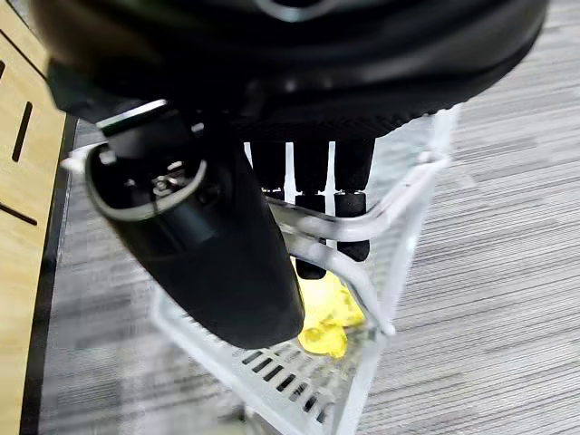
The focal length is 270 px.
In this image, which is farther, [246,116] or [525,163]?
[525,163]

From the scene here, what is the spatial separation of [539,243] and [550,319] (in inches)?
6.84

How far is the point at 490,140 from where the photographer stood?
0.77m

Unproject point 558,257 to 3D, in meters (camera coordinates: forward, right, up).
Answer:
(0.609, 0.609, -0.075)

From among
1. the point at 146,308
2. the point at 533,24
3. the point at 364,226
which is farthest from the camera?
the point at 146,308

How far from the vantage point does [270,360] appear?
0.34m

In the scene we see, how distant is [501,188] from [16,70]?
1.33 metres

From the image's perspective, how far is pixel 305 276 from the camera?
0.12m

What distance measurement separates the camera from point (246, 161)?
64 mm

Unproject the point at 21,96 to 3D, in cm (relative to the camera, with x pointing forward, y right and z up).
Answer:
(72.3, -72.1, 34.5)

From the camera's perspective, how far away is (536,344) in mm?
539

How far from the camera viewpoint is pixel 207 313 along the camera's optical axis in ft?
0.25

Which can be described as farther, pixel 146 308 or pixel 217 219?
pixel 146 308

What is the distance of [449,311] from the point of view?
58.2cm

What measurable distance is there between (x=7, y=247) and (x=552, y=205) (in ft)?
4.13

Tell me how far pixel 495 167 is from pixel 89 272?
110.4 cm

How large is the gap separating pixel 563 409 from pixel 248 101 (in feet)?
2.52

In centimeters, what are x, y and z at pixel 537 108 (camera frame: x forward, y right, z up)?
(80.7, 74.3, 34.7)

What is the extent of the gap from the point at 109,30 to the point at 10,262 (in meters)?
0.79

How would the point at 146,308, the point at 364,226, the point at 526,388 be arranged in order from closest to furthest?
the point at 364,226 < the point at 526,388 < the point at 146,308

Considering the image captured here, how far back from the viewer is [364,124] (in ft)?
0.22

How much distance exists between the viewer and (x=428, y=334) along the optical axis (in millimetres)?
566

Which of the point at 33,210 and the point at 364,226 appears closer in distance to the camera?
the point at 364,226
